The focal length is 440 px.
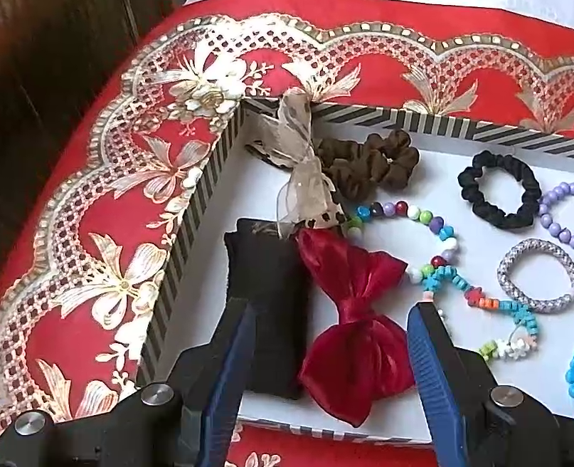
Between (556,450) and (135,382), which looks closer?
(556,450)

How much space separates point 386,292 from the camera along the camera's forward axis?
261 mm

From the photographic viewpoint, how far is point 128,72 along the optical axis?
1.331 feet

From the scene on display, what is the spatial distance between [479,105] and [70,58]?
0.497m

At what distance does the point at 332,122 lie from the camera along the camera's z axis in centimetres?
32.3

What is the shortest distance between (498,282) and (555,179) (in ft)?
0.379

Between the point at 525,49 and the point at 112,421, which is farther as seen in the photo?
the point at 525,49

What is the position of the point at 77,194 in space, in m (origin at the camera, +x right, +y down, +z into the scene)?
(-0.172, -0.030, 0.331)

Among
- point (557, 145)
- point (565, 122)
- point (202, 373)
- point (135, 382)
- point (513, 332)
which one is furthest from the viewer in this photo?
point (565, 122)

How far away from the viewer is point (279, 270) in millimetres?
242

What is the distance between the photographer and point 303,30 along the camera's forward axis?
38.8 cm

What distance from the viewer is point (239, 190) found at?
315mm

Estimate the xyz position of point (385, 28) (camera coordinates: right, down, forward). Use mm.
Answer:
(91, -194, 377)

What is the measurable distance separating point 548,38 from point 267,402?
0.409 meters

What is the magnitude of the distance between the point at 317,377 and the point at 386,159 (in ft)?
0.550

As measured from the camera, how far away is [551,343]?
0.232 meters

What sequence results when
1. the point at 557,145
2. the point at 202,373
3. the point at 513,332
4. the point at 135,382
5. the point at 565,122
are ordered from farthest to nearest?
the point at 565,122 > the point at 557,145 > the point at 513,332 > the point at 135,382 > the point at 202,373

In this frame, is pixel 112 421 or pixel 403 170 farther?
pixel 403 170

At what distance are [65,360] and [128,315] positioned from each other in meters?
0.055

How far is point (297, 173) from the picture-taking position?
0.275m

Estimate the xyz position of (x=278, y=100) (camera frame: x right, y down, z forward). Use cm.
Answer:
(-0.7, -9.9, 31.8)

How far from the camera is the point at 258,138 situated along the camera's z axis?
1.100 ft

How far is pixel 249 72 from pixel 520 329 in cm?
31.3
